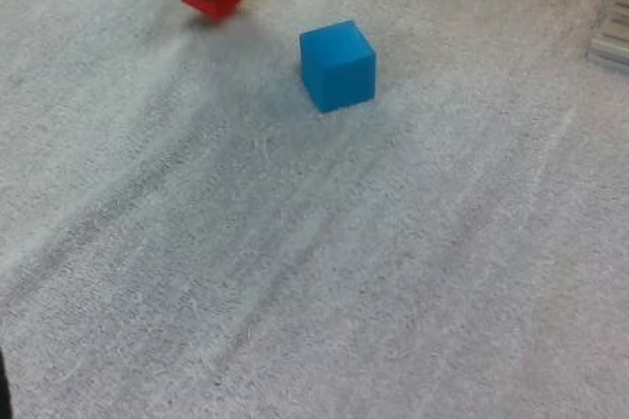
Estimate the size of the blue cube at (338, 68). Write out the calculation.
Real size: about 5.7 cm
Edge pixels: (327, 25), (349, 106)
Size in the image = sqrt((349 - 327)^2 + (106 - 25)^2) = 84 px
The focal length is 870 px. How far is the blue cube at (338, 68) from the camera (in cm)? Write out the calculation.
Distance = focal length * real size / size in the image = 870 * 5.7 / 84 = 59.0 cm
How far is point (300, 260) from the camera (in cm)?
50.6
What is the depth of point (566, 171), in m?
0.542
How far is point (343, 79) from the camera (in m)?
0.574
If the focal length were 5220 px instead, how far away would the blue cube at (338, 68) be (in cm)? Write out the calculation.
Distance = focal length * real size / size in the image = 5220 * 5.7 / 84 = 354.2 cm
